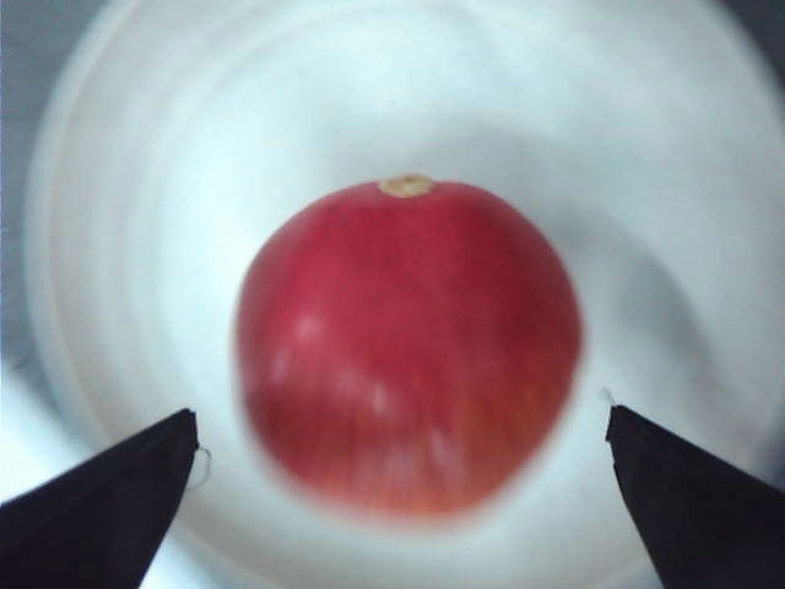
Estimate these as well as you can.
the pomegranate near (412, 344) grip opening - 70 millimeters
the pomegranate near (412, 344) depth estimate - 97 millimeters
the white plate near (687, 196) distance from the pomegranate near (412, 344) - 93 millimeters
